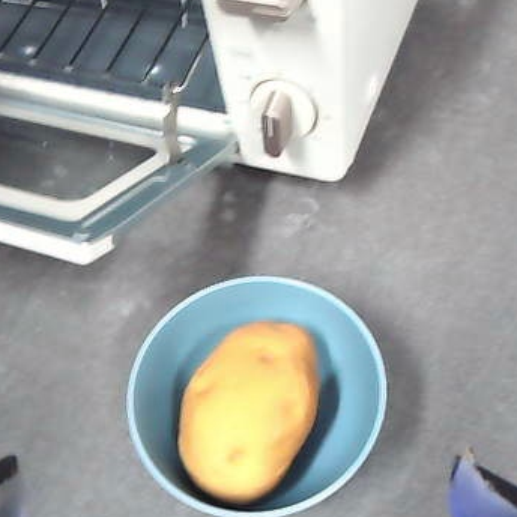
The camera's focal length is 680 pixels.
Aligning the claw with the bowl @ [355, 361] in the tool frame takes 6cm right and 6cm down.
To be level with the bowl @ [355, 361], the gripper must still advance 19cm.
